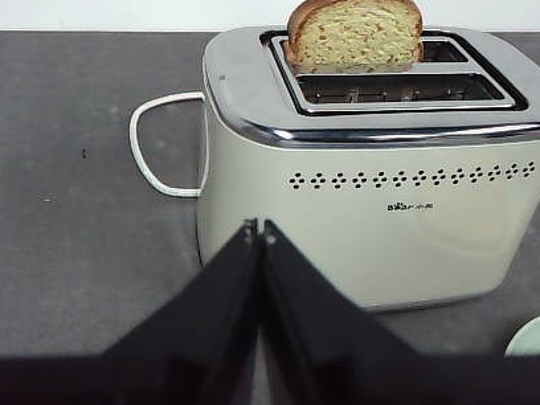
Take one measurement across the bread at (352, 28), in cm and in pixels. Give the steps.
Physical span ≈ 10.1 cm
Opposite edges: (287, 29), (421, 27)
Span in the image = √((421 − 287)² + (29 − 27)²) = 134 px
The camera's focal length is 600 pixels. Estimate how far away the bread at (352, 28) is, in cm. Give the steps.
Distance = focal length × physical span / span in the image = 600 × 10.1 / 134 = 45.2 cm
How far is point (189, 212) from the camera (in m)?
0.556
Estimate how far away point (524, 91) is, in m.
0.415
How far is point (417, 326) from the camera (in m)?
0.469
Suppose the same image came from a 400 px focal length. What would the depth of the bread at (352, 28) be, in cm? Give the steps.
Distance = focal length × physical span / span in the image = 400 × 10.1 / 134 = 30.1 cm
